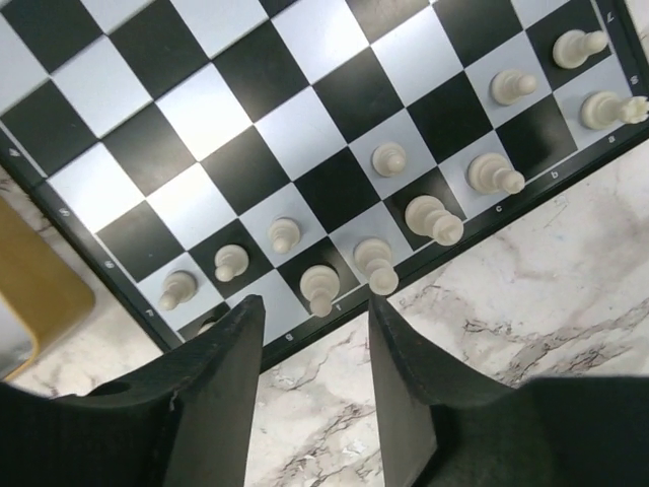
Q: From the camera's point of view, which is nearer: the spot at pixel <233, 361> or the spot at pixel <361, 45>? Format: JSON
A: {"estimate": "spot at pixel <233, 361>"}
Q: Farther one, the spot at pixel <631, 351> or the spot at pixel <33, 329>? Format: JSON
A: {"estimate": "spot at pixel <631, 351>"}
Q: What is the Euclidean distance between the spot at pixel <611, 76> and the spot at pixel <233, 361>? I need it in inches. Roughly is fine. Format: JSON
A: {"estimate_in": 8}
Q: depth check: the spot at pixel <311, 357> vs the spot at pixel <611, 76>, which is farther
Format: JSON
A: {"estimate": "spot at pixel <311, 357>"}
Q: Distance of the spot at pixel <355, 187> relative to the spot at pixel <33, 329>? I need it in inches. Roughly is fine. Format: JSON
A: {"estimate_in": 6}
